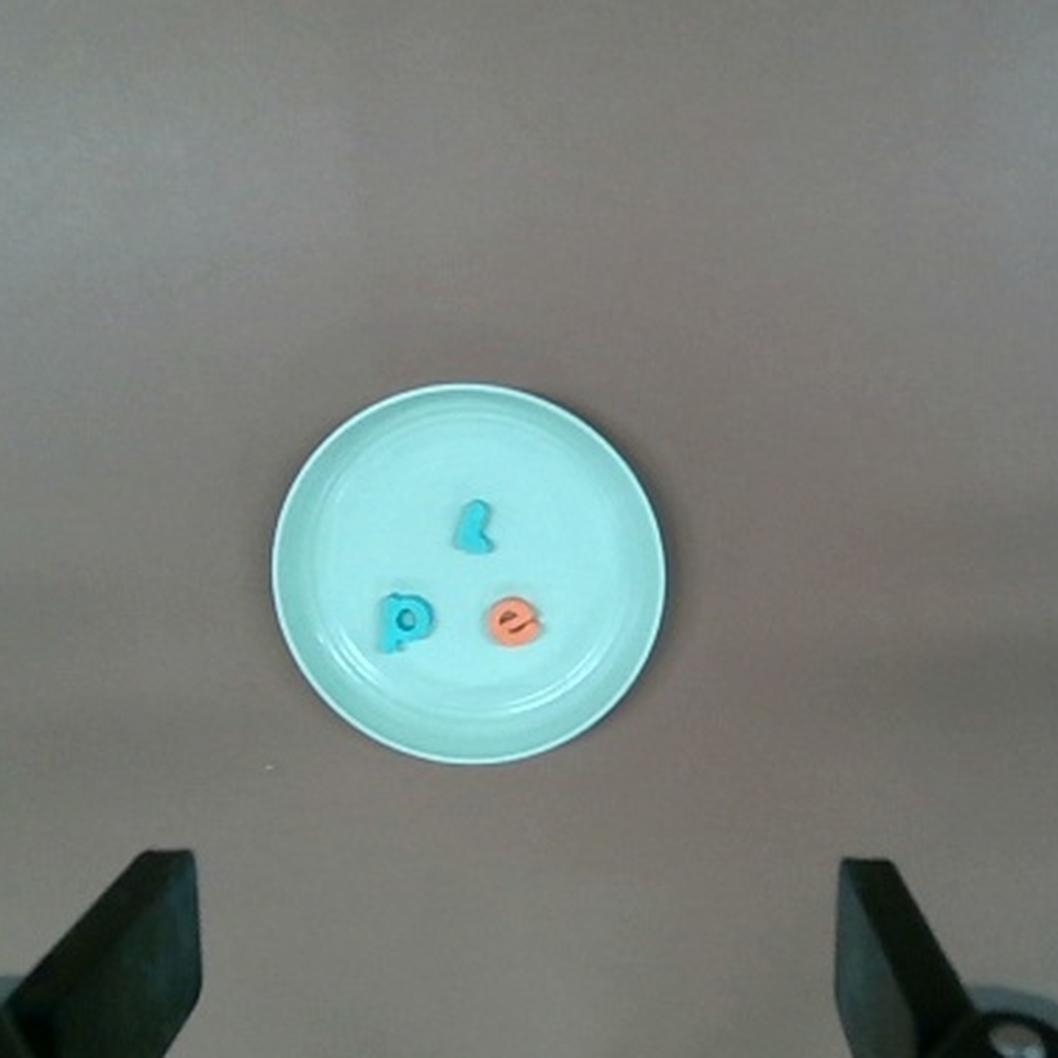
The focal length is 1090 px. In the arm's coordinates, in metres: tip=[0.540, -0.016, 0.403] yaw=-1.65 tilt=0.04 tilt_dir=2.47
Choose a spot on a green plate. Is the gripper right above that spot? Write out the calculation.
Green plate: pixel (565, 498)
Going straight down, the gripper lands at: (589, 486)
Offset right in the picture ≈ -0.012 m
Offset up in the picture ≈ -0.007 m
Picture right, in the arm's axes = (cos(yaw), sin(yaw)) = (cos(-1.65), sin(-1.65)) = (-0.079, -0.997)
Picture up, in the arm's axes = (-sin(yaw), cos(yaw)) = (0.997, -0.079)
Move = offset right × picture right + offset up × picture up = -0.012 × (-0.079, -0.997) + (-0.007) × (0.997, -0.079) = (-0.006, 0.013) m
Goal = tip + move = (0.540, -0.016) + (-0.006, 0.013) = (0.534, -0.003) m
Length of the move = √((-0.006)² + 0.013²) = 0.014 m
Lined up (within 0.02 m)? 0.014 < 0.02, so yes
